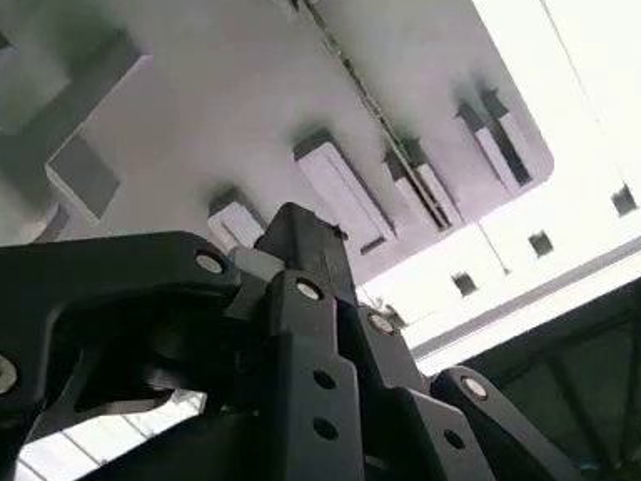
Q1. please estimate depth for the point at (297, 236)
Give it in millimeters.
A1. about 154 mm

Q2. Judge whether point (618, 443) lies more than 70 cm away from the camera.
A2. yes

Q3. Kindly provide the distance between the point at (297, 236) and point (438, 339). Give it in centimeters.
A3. about 21.5 cm

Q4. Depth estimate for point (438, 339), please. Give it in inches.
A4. about 13.8 in

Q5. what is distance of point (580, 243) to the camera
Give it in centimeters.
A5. about 32.6 cm

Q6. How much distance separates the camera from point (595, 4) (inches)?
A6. about 10.8 in

